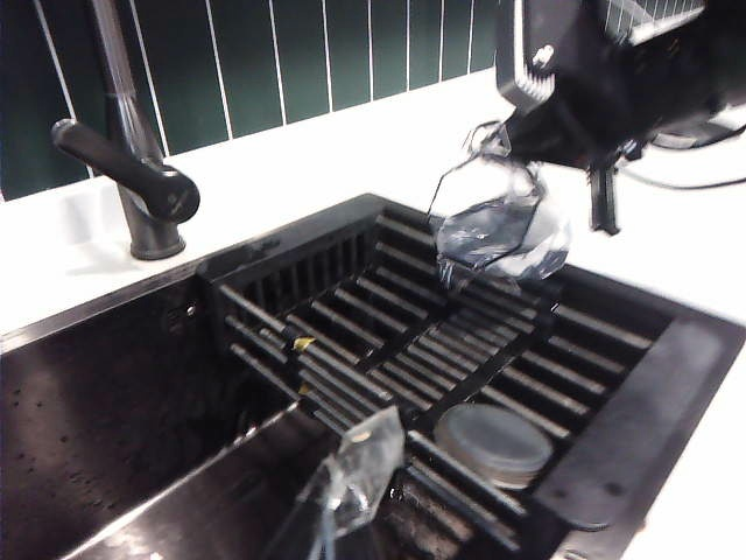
Q: quick check: the round metal drain cover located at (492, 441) left or right of the tool tip
Reply in plain English.
A: Pretty sure it's right.
Q: Give the along-axis distance from the fingertip plane to the faucet lever. Reply in plain English.
A: Estimated 306 mm.
Q: Depth to the round metal drain cover, please. Reply in plain English.
A: I'd estimate 362 mm.
Q: In this wrist-cam shot, is the faucet lever on the left or the right side of the fingers? Reply in plain English.
A: For the faucet lever, it's left.
